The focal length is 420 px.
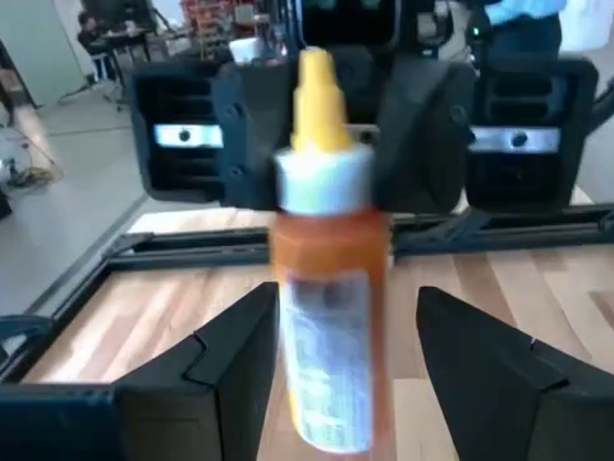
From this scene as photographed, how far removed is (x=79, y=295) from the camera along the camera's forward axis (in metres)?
0.568

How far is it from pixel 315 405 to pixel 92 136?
17.321ft

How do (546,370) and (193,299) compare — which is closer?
(546,370)

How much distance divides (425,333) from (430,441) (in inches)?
11.19

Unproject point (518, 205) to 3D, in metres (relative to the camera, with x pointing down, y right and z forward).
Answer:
(-0.010, 0.087, 0.168)

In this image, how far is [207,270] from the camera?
1.982ft

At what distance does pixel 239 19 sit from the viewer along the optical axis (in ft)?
18.628

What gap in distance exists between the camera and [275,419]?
373 mm

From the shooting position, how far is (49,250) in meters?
2.588

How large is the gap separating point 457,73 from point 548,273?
1.438ft

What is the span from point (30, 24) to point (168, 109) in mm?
6517

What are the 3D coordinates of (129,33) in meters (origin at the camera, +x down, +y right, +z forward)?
(-2.386, -2.149, 5.073)

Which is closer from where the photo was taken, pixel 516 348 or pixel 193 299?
pixel 516 348

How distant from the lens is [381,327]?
12.1 cm

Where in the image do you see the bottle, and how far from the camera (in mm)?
[329,319], 115 mm

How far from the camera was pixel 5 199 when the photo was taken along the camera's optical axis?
3123mm

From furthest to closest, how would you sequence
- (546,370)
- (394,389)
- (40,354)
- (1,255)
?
1. (1,255)
2. (40,354)
3. (394,389)
4. (546,370)

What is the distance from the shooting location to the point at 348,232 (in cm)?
10.7
